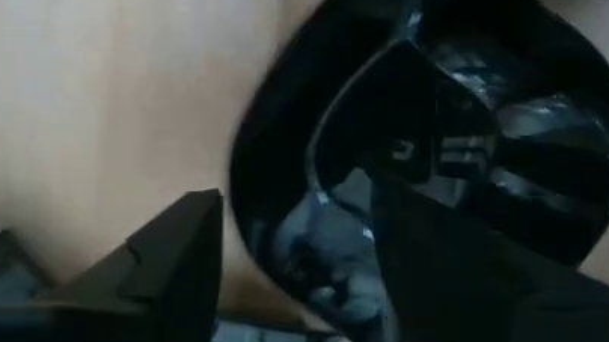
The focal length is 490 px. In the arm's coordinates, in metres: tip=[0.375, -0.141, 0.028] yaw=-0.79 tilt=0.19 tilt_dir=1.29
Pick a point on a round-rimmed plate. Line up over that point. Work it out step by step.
Round-rimmed plate: pixel (469, 137)
Going straight down, the gripper lands at: (292, 162)
Offset right in the image ≈ 0.045 m
Offset up in the image ≈ 0.009 m
Image right, in the arm's axes = (cos(yaw), sin(yaw)) = (cos(-0.79), sin(-0.79)) = (0.704, -0.710)
Image up, in the arm's axes = (-sin(yaw), cos(yaw)) = (0.710, 0.704)
Move = offset right × image right + offset up × image up = 0.045 × (0.704, -0.710) + 0.009 × (0.710, 0.704) = (0.038, -0.026) m
Target = tip + move = (0.375, -0.141) + (0.038, -0.026) = (0.413, -0.167) m
Length of the move = √(0.038² + (-0.026)²) = 0.046 m
Already lined up (within 0.02 m)? 0.046 ≥ 0.02, so no
